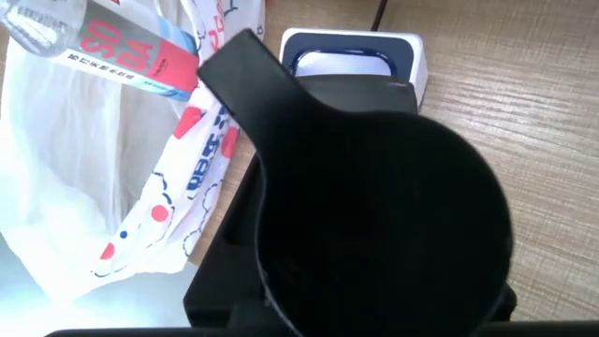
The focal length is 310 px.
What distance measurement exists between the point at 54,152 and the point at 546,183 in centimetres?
39.9

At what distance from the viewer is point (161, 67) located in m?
0.21

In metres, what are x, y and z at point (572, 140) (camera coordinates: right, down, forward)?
(0.171, -0.016, 0.190)

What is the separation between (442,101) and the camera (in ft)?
0.73

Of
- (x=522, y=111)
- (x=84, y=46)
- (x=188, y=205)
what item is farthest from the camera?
(x=188, y=205)

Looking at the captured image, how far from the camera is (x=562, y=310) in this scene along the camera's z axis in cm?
18.5

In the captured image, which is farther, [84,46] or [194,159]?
[194,159]

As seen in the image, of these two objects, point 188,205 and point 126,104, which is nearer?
point 188,205

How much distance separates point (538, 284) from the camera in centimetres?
19.1

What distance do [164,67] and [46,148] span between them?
16.4 cm

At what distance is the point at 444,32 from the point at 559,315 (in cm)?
20.2

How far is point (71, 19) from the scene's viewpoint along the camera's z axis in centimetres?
15.5

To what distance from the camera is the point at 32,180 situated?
0.27 meters

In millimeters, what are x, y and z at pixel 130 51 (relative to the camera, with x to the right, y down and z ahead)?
(-103, -70, 185)

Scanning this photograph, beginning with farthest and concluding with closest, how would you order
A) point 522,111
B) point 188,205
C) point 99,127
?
point 99,127
point 188,205
point 522,111

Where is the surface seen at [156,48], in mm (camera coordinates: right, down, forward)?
(-93, -78, 199)

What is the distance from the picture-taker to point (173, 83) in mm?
220

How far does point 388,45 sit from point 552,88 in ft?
0.38

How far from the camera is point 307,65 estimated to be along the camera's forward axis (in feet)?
0.64

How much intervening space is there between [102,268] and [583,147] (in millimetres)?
337

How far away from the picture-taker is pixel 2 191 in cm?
25.8

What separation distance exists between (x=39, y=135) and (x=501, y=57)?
0.38 m
